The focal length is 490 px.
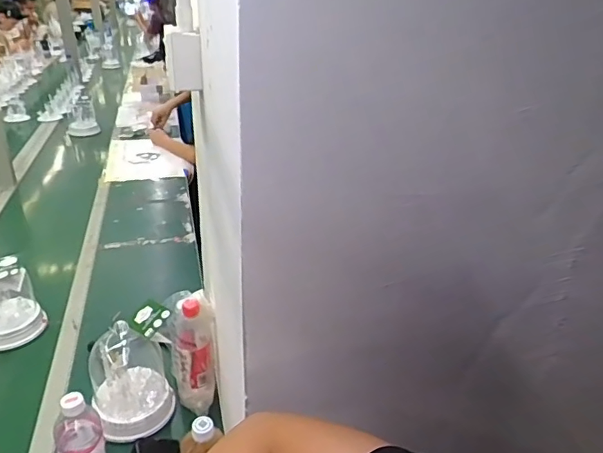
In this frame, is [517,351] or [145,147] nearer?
[517,351]

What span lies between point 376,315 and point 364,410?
0.142 meters

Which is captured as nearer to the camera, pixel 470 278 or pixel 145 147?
pixel 470 278

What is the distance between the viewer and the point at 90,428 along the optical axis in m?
0.764

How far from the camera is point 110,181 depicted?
190.8cm

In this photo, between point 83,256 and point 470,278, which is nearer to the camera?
point 470,278

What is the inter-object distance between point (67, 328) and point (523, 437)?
3.277 feet

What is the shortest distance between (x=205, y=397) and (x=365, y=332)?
1.473ft

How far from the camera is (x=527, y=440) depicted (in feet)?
2.421

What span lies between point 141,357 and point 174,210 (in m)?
0.889

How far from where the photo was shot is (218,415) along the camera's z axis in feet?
3.131

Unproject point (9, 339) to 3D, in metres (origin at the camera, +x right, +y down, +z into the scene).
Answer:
(-0.658, 0.254, 1.103)

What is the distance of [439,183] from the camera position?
1.583 feet

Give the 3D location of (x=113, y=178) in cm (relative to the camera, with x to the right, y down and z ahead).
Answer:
(-74.3, -18.8, 193.1)

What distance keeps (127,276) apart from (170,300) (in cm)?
57.3

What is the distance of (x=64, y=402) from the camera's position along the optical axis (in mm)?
693

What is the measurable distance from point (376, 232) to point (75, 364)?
79.0 cm

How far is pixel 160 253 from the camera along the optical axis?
5.026 feet

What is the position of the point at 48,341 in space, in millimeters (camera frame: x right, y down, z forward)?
(-598, 272, 1156)

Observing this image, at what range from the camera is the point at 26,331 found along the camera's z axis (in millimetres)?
1118

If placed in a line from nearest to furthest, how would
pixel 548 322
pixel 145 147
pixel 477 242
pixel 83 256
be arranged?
pixel 477 242
pixel 548 322
pixel 83 256
pixel 145 147

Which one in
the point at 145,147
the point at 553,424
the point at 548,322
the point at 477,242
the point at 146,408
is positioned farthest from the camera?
the point at 145,147

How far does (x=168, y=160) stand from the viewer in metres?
2.300
